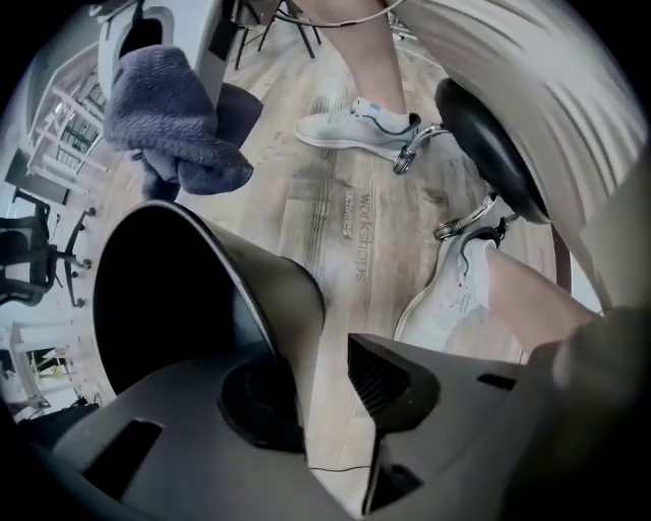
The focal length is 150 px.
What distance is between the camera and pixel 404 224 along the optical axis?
12.47 inches

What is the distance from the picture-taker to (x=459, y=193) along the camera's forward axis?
1.073 feet

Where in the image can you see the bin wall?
[276, 296]

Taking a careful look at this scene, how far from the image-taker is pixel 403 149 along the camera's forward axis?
0.958 feet

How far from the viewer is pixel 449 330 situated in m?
0.224

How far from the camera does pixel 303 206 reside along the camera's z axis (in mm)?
324

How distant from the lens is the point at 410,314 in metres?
0.268

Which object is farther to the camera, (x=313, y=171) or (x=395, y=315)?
(x=313, y=171)

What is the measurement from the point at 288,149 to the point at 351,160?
168 mm

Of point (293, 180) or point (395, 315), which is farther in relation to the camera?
point (293, 180)

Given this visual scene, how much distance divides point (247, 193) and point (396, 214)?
1.151 feet

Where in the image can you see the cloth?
[174,123]

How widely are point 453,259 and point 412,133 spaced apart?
0.931ft

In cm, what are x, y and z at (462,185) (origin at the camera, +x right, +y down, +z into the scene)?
(39.0, -21.4, 33.1)

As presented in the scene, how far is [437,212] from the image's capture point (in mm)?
320

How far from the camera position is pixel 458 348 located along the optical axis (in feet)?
0.894

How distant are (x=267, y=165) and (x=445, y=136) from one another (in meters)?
0.580

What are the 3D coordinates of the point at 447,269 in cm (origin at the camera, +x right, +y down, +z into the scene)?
(21.8, 1.6, 23.7)

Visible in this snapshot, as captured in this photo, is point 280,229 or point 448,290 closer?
point 448,290
